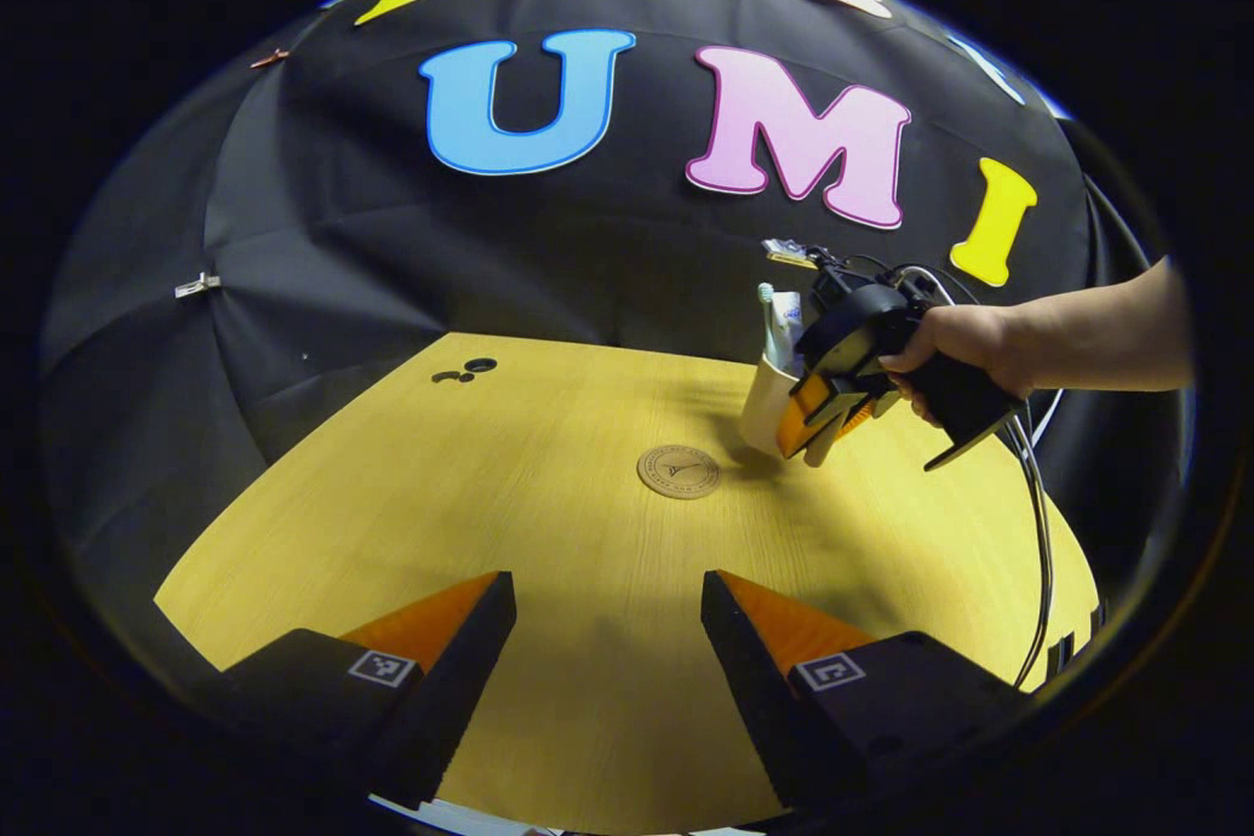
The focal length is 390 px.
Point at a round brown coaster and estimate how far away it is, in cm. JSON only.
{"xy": [676, 468], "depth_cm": 39.8}
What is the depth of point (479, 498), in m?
0.33
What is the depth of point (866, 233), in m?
0.46
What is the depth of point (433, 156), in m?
0.42
